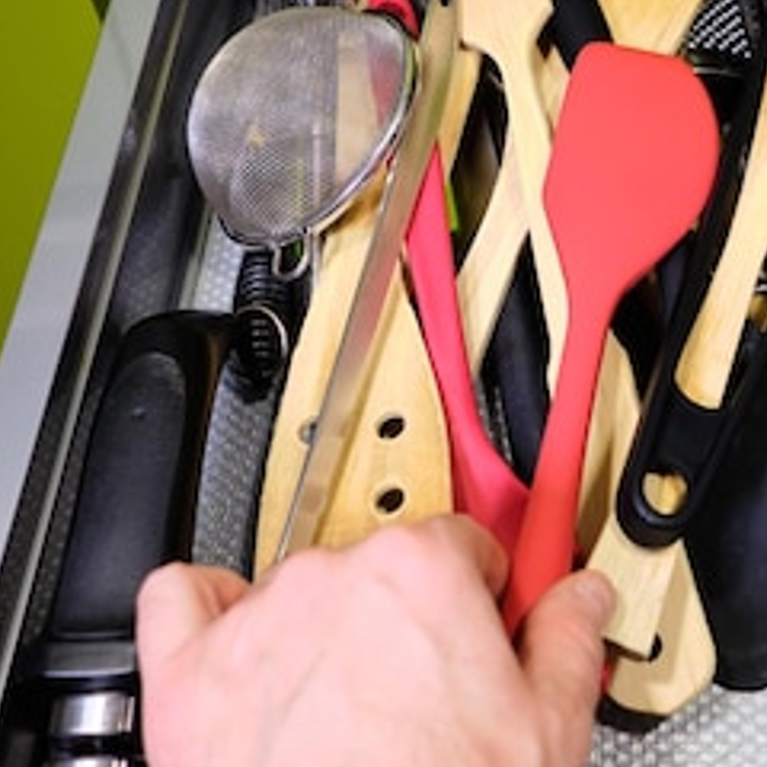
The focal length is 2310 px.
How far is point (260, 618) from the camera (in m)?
0.551
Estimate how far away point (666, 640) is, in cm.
63.0
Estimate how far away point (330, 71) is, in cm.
71.5
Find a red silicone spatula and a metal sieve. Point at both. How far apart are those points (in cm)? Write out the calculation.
Red silicone spatula: at (602, 257), depth ≈ 66.6 cm
Metal sieve: at (298, 119), depth ≈ 70.6 cm
Difference across the image ≈ 10.3 cm
Depth difference = 70.6 − 66.6 = 4.0 cm
Straight-line distance = √(difference across the image² + depth difference²) = √(10.3² + 4.0²) = 11.0 cm
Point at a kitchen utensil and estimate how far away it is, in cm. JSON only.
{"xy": [512, 46], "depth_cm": 72.5}
